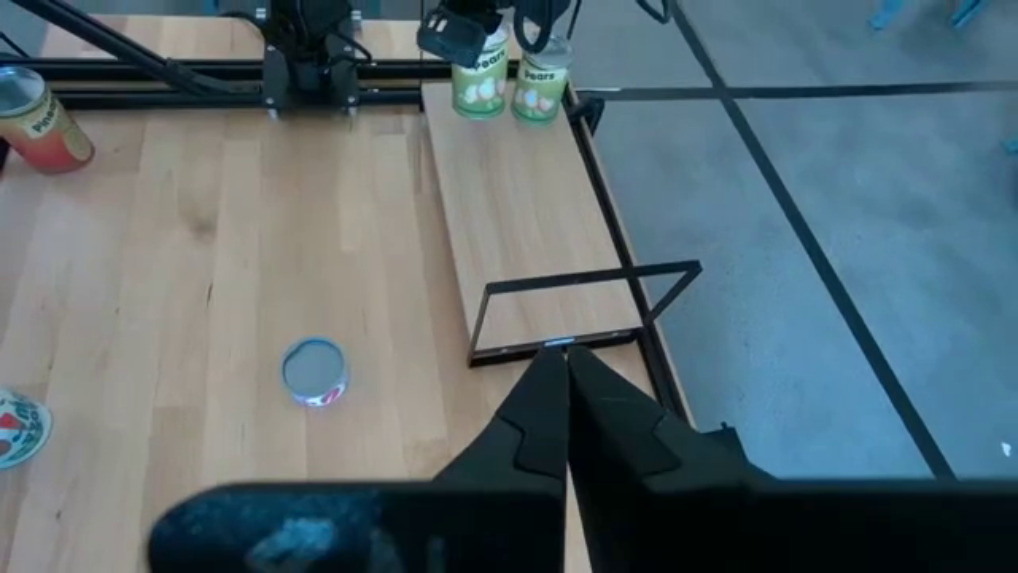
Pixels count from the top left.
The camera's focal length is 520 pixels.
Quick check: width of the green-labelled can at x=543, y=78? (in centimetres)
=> About 6 centimetres
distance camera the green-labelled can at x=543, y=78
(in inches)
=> About 26 inches
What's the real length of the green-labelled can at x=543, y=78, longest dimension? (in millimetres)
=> About 113 millimetres
